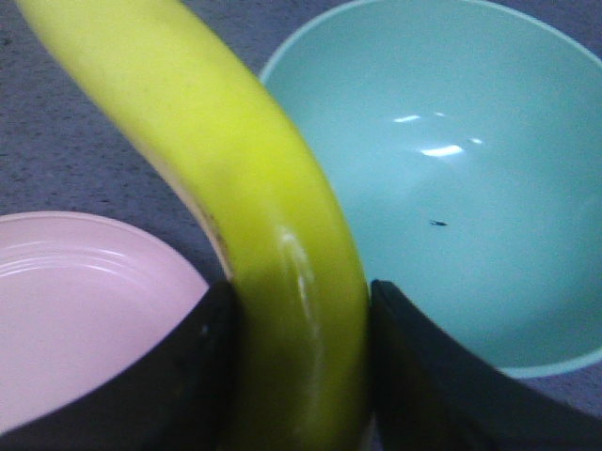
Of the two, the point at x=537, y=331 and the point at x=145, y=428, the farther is the point at x=537, y=331.
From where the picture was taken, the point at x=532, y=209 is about 27.0 cm away.
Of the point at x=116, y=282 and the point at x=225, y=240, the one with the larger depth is the point at x=116, y=282.
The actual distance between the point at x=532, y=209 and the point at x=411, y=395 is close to 22.4 cm.
